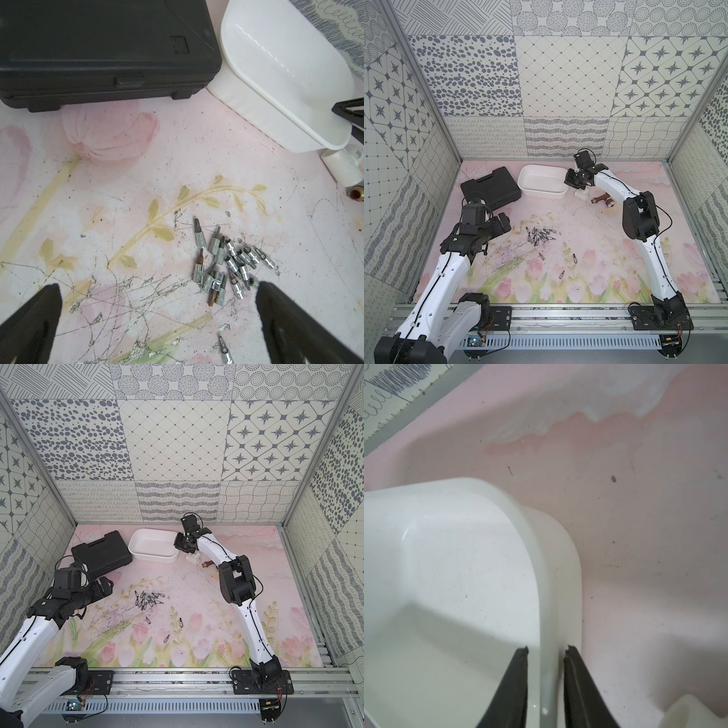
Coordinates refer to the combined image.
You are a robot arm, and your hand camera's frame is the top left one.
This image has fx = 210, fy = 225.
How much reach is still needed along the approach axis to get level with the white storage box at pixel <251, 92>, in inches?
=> Approx. 8.7 in.
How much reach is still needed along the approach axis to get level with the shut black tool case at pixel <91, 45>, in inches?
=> Approx. 5.8 in.
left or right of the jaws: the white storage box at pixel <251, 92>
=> For the white storage box at pixel <251, 92>, it's right.
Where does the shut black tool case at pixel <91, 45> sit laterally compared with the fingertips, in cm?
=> That's 5.8 cm to the left.
